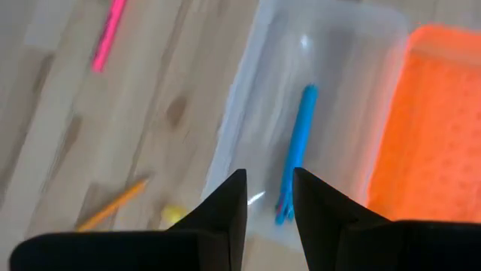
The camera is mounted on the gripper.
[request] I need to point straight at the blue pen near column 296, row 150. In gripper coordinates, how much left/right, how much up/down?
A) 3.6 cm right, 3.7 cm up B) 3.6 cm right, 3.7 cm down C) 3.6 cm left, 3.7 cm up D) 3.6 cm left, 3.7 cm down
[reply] B
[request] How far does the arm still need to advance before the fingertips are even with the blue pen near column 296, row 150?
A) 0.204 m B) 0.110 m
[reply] B
